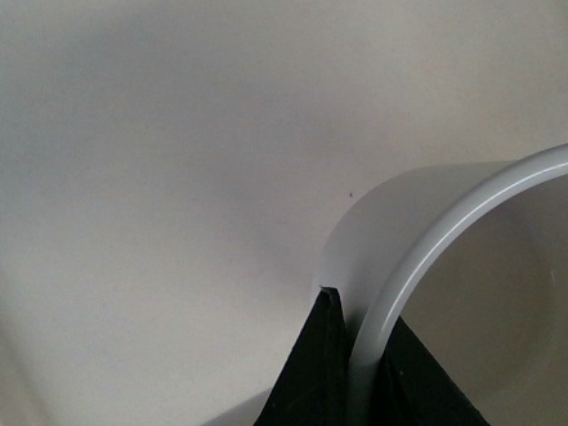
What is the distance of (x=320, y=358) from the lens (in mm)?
76

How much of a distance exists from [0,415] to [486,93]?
235 millimetres

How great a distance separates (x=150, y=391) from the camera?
0.208 m

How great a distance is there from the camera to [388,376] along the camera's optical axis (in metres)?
0.074

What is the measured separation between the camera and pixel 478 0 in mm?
217

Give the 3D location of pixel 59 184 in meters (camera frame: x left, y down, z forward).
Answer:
(0.089, -0.011, 0.207)

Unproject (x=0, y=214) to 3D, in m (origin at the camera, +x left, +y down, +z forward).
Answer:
(0.112, 0.000, 0.205)

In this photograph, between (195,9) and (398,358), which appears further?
(195,9)

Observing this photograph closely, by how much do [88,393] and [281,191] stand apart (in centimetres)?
11.1

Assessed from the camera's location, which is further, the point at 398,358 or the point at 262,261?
the point at 262,261

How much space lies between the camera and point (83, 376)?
0.206 metres

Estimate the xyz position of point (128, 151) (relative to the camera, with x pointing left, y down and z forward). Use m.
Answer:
(0.063, -0.025, 0.208)

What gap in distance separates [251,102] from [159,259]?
74 millimetres

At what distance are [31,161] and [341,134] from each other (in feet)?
0.411

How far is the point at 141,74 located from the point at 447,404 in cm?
18.1

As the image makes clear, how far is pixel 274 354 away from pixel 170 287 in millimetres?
50

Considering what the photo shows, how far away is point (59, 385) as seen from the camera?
0.673ft

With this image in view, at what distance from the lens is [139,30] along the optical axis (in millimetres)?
209

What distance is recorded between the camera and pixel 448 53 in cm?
21.6

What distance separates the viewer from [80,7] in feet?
0.682

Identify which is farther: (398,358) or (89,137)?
(89,137)
